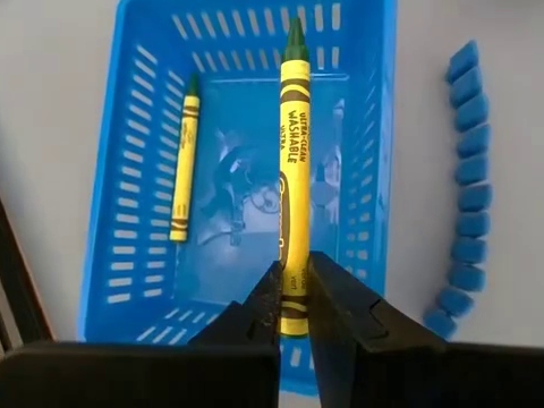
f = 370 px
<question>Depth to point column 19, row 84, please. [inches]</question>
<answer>About 8.9 inches</answer>
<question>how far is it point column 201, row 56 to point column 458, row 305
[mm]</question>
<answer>About 165 millimeters</answer>
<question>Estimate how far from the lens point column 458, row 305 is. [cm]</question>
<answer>About 15.8 centimeters</answer>
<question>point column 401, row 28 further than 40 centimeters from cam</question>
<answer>No</answer>
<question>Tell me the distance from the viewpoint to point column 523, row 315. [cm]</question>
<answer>About 16.7 centimeters</answer>
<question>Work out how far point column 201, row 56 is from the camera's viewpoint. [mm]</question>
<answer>About 183 millimeters</answer>
